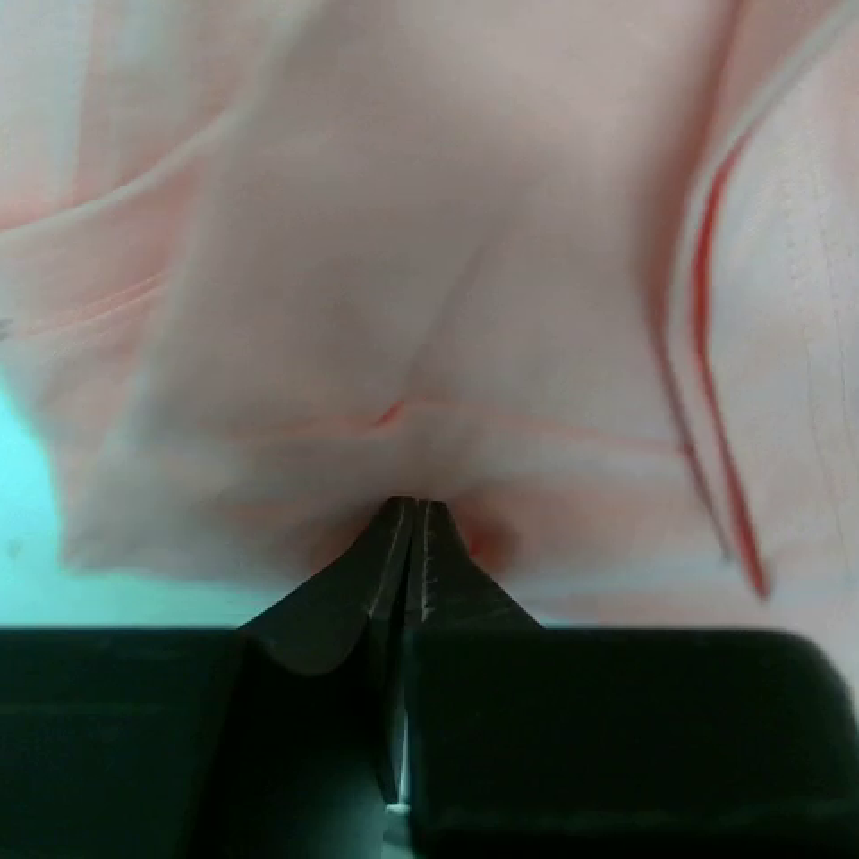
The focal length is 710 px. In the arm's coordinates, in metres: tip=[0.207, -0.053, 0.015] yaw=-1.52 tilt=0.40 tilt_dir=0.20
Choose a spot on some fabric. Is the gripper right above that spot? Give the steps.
Fabric: at (636, 281)
Spot straight below the gripper: (418, 499)
Gap right in the picture ≈ 0.041 m
Gap up in the picture ≈ 0.050 m
Picture right, in the arm's axes = (cos(yaw), sin(yaw)) = (cos(-1.52), sin(-1.52)) = (0.051, -0.999)
Picture up, in the arm's axes = (-sin(yaw), cos(yaw)) = (0.999, 0.051)
Move = gap right · picture right + gap up · picture up = 0.041 · (0.051, -0.999) + 0.050 · (0.999, 0.051) = (0.052, -0.038) m
Target = tip + move = (0.207, -0.053) + (0.052, -0.038) = (0.259, -0.091) m
Distance to move = √(0.052² + (-0.038)²) = 0.064 m
Lined up (within 0.02 m)? 0.064 ≥ 0.02, so no
